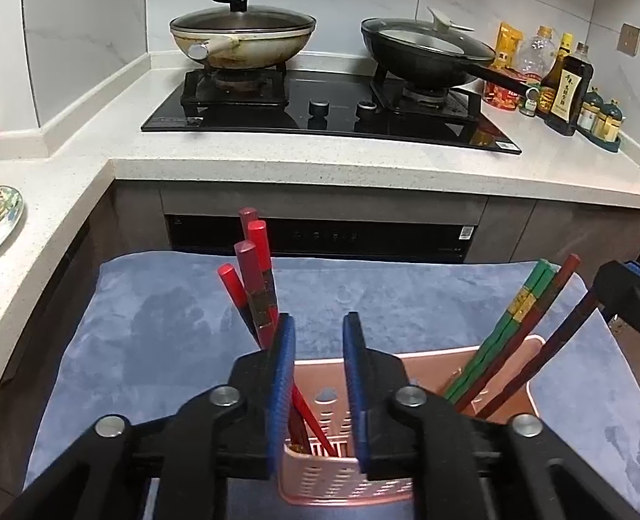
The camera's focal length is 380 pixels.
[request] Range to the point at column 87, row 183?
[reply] Roughly 0.479 meters from the viewpoint.
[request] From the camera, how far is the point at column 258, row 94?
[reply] It's roughly 0.748 meters from the lens.
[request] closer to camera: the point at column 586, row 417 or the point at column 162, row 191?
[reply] Going with the point at column 586, row 417.
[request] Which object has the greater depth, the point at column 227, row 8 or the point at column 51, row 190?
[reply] The point at column 227, row 8, I'd say.
